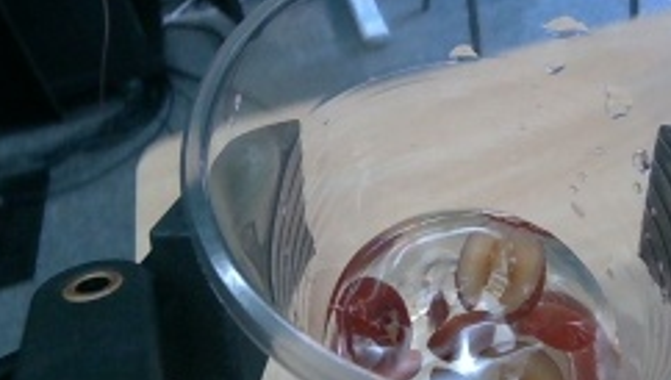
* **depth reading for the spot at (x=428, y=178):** 16 cm.
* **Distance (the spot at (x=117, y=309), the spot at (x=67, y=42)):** 134 cm.
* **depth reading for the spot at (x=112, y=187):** 135 cm.
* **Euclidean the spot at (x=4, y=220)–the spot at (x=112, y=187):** 21 cm.
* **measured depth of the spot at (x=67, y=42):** 127 cm.
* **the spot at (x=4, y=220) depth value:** 132 cm.
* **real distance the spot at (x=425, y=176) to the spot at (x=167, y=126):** 139 cm.
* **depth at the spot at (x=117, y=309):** 7 cm.
